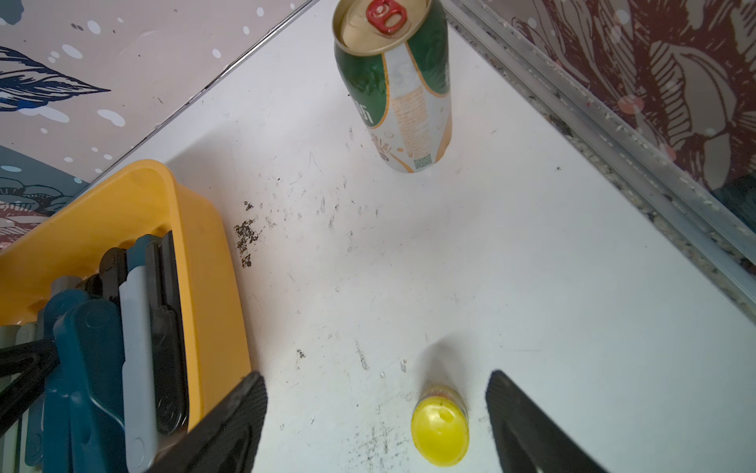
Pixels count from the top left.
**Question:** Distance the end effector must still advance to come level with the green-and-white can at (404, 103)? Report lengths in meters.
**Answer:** 0.106

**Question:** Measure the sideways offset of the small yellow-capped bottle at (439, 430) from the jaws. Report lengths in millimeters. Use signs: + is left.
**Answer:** -35

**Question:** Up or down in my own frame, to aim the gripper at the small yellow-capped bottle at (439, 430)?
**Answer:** down

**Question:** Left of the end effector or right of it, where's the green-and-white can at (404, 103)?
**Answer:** right

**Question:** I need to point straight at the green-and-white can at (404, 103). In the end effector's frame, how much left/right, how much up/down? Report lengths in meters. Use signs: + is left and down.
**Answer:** [-0.015, -0.082]

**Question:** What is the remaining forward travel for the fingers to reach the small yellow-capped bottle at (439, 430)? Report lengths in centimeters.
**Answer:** 2.7

